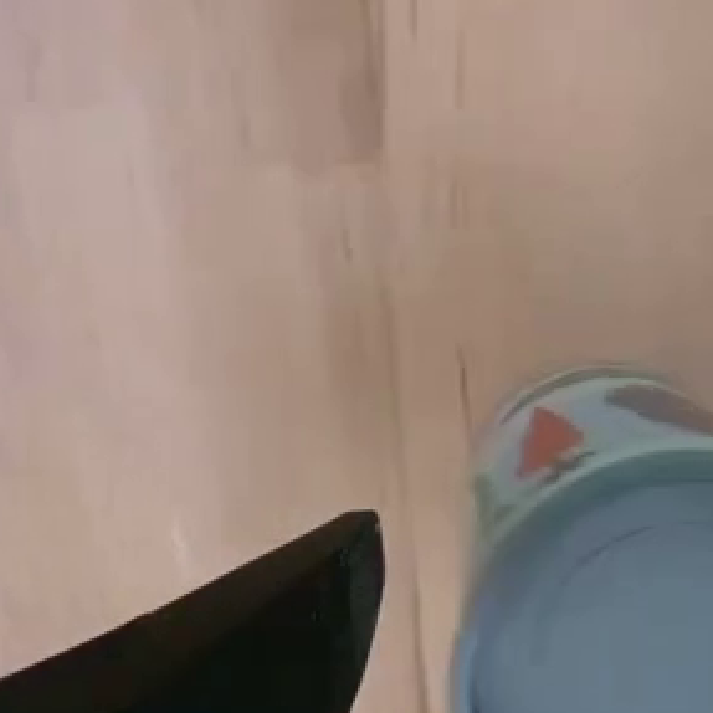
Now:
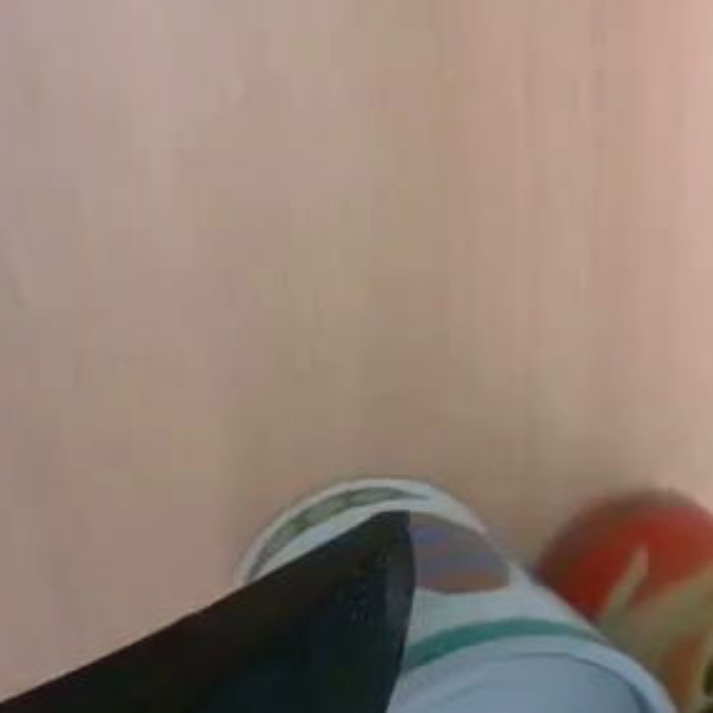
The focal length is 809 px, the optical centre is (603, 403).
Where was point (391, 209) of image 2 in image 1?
out of view
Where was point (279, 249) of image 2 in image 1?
out of view
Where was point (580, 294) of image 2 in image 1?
out of view
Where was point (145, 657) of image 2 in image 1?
on the gripper
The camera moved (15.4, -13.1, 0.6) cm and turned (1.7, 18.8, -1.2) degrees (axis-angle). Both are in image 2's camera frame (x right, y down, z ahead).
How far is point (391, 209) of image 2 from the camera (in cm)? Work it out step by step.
In image 1: out of view, so can't triangulate
Depth by eye ~ 16.7 cm
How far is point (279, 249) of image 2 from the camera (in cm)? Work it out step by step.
In image 1: out of view, so can't triangulate
Depth by eye ~ 15.9 cm
